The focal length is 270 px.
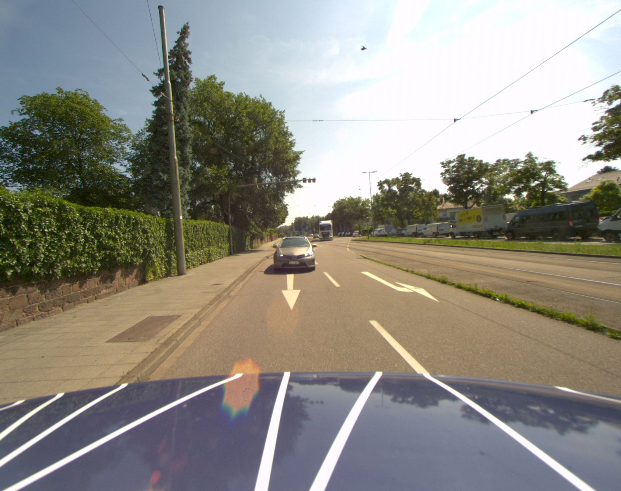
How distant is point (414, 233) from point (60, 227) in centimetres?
4477

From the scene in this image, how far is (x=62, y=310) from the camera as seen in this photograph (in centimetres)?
535

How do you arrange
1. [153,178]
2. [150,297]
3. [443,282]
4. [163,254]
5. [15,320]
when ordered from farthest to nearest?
1. [153,178]
2. [163,254]
3. [443,282]
4. [150,297]
5. [15,320]

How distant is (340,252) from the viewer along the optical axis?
22.6m

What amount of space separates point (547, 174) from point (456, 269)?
20.9 metres

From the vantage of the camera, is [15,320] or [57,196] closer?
[15,320]

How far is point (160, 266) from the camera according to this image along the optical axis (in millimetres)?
9473

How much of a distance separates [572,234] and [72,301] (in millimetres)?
27154

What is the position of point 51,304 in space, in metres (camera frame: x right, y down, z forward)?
(-5.30, 1.20, 5.13)

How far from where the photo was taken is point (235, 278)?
400 inches

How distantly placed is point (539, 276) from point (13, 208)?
12864 millimetres

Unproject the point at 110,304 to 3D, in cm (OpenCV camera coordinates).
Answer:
(-520, 151, 662)

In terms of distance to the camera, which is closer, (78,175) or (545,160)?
(78,175)

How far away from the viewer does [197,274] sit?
1131cm

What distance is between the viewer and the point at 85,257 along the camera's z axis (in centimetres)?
577

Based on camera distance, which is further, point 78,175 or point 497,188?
point 497,188

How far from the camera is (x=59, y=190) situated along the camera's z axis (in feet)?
48.9

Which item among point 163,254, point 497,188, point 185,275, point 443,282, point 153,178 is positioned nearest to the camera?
point 443,282

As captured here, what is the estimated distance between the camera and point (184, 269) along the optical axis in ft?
38.4

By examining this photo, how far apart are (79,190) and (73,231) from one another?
14.9 metres

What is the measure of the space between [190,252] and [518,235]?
84.6 ft

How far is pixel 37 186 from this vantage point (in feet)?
44.9

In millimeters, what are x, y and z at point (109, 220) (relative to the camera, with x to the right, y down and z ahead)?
(-5113, -630, 6420)
